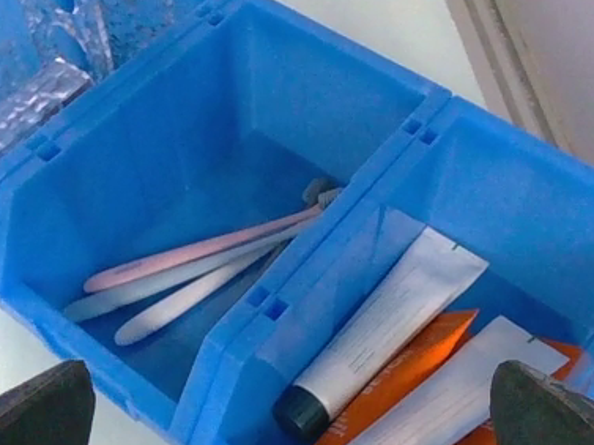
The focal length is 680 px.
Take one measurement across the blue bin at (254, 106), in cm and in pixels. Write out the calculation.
Physical span ≈ 24.8 cm
Opposite edges: (123, 406), (333, 33)
Span in the image = √((333 − 123)² + (406 − 33)²) = 428 px
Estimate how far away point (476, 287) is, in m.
0.443
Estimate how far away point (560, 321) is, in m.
0.432
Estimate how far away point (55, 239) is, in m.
0.392
